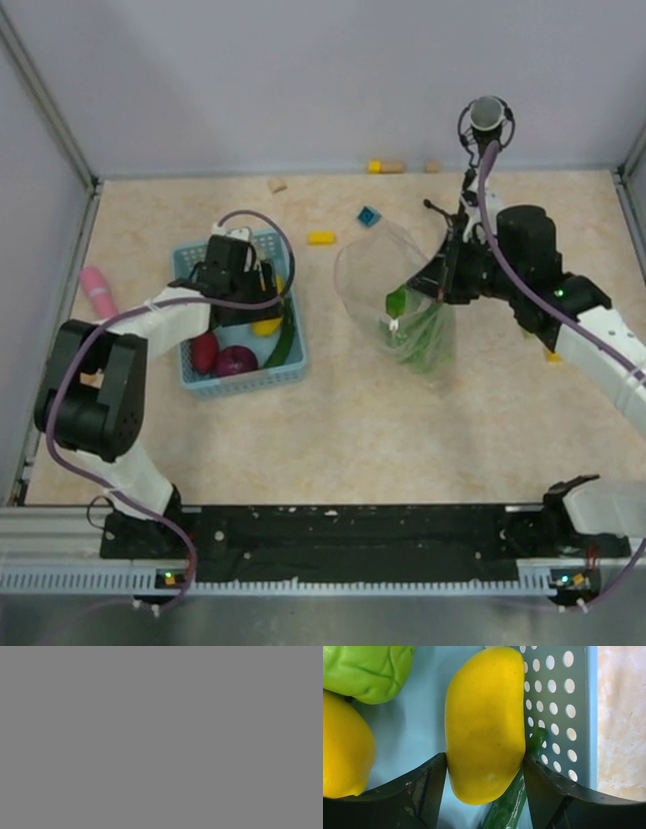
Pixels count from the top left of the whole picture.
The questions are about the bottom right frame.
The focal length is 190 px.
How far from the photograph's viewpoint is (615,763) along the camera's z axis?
0.232m

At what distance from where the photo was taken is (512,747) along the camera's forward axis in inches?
4.86

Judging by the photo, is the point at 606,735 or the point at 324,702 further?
the point at 606,735

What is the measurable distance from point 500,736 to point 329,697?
0.100 meters

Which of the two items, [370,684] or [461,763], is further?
[461,763]

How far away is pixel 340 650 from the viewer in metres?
0.081

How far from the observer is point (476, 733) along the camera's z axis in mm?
122

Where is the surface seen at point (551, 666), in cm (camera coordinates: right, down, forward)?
(4.2, -4.5, 11.6)

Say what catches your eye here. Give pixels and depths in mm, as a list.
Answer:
- cucumber (510, 804): 174 mm
- lemon (328, 743): 95 mm

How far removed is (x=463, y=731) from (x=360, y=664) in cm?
6.6

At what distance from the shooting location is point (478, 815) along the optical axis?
0.199m

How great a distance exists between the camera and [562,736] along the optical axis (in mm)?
125

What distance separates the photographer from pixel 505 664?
0.383 ft

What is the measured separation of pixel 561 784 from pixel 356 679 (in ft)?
0.366

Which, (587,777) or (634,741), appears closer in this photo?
(587,777)

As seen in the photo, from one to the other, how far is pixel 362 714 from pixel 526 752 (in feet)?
0.434

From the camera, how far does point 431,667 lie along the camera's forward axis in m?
0.148

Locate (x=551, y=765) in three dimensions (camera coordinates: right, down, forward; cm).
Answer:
(5.2, 2.2, 14.5)
